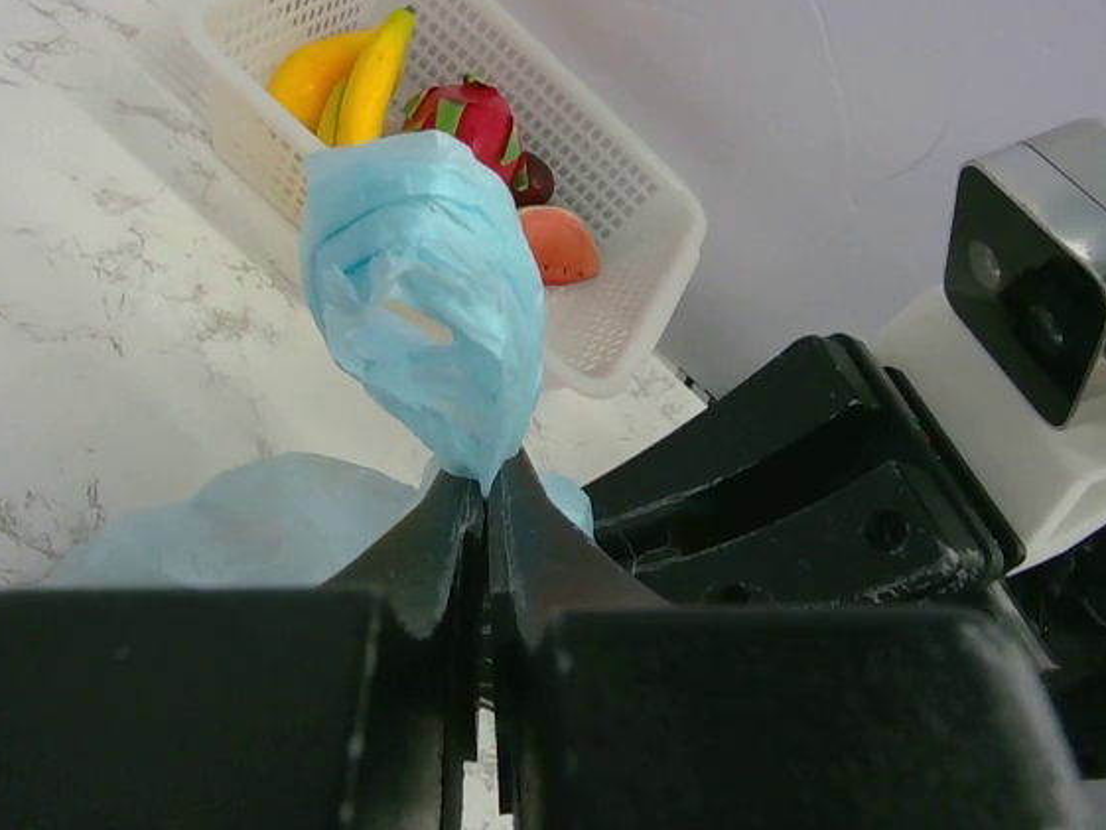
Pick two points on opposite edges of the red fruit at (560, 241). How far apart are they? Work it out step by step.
True size ≈ 6.7 cm
Edges: (547, 207), (577, 281)
Size in pixels = √((577 - 547)² + (281 - 207)²) = 80 px
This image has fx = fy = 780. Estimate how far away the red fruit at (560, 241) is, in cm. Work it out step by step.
Distance from the camera = focal length × true size / size in pixels = 780 × 6.7 / 80 = 65.3 cm
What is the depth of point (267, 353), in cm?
48.2
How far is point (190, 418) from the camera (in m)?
0.439
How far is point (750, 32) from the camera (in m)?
0.544
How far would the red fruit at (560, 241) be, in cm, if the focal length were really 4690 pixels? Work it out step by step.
Distance from the camera = focal length × true size / size in pixels = 4690 × 6.7 / 80 = 392.8 cm
